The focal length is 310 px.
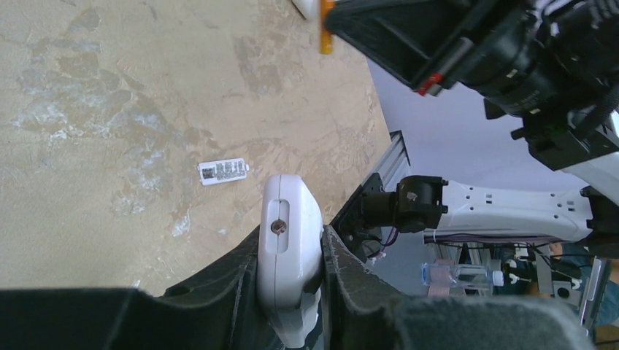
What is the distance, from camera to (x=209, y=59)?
34.9 centimetres

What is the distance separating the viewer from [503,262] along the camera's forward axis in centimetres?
135.3

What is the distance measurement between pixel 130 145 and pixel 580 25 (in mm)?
359

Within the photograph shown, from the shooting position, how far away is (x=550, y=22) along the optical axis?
0.231 meters

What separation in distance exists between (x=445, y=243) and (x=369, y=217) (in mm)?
421

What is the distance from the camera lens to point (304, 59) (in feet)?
1.643

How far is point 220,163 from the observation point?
34.0 cm

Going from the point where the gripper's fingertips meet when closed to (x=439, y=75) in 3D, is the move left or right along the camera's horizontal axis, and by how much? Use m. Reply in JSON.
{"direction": "right", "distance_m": 0.099}

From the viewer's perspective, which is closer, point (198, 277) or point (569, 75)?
point (198, 277)

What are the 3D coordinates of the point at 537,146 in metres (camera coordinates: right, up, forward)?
(0.210, 0.030, 0.292)

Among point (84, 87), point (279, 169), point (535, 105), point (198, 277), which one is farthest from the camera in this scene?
point (279, 169)

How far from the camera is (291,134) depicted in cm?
45.0

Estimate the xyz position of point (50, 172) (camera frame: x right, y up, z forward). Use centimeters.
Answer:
(-18.9, 0.4, 22.2)

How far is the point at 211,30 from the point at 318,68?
216 mm

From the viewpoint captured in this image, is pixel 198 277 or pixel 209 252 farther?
pixel 209 252

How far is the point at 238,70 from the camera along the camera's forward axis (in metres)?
0.382

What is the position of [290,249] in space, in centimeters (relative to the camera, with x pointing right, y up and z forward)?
(-0.7, -2.2, 9.7)

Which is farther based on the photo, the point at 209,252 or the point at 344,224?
the point at 344,224

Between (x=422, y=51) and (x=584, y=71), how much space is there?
0.124 metres

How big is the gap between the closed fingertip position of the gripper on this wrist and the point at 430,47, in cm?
16.4

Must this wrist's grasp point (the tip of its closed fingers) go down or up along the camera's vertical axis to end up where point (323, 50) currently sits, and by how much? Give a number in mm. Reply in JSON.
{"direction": "up", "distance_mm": 119}

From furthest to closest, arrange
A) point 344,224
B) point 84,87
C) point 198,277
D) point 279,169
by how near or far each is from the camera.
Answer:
1. point 344,224
2. point 279,169
3. point 84,87
4. point 198,277

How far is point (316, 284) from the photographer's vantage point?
0.103m

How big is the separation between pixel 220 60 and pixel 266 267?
32.7cm

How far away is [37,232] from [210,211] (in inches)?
5.52

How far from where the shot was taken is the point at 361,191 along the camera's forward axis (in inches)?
23.34

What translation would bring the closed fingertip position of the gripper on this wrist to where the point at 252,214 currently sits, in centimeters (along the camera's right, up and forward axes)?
(-6.6, -2.0, 22.4)
